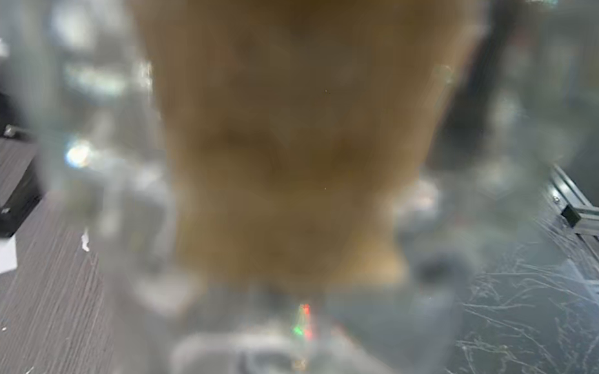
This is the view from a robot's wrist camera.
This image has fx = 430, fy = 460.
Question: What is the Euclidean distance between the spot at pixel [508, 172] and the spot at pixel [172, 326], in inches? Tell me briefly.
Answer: About 3.2 inches apart.

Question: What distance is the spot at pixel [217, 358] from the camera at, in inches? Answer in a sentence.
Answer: I'd say 2.1 inches.

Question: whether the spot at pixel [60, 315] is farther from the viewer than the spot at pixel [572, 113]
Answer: yes

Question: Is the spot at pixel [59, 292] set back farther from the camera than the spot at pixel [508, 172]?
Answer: yes

